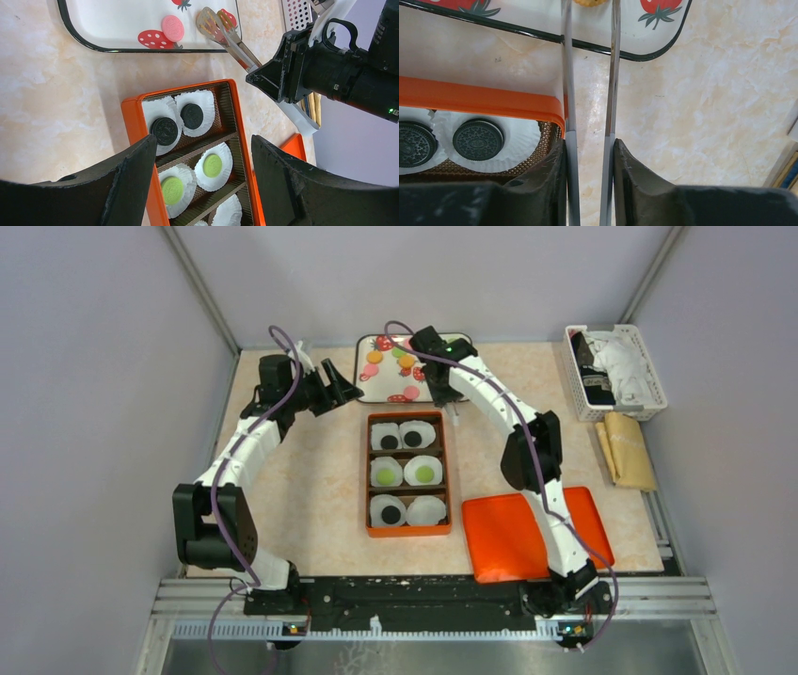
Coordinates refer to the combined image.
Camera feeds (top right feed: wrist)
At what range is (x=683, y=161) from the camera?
0.31 meters

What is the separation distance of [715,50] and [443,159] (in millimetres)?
334

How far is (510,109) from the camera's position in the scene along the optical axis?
16.8cm

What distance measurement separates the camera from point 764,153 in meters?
0.35

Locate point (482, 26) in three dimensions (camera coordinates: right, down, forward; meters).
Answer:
(-0.106, -0.080, 0.184)

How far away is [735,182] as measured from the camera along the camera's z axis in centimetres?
35.8

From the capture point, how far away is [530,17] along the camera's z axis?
0.607 feet

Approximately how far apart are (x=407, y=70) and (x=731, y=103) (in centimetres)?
37.6

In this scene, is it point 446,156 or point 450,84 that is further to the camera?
point 446,156

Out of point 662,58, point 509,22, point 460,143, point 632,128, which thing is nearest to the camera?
point 509,22

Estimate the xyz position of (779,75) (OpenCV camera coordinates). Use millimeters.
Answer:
(259, -55, 287)

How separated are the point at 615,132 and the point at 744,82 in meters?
0.19

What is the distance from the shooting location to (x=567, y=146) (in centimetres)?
12.2

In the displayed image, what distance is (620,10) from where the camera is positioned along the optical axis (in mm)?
201

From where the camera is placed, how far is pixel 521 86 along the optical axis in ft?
0.69

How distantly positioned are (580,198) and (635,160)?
217mm

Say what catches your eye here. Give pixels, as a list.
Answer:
- orange cookie (589, 2)

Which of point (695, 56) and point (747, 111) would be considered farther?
point (747, 111)
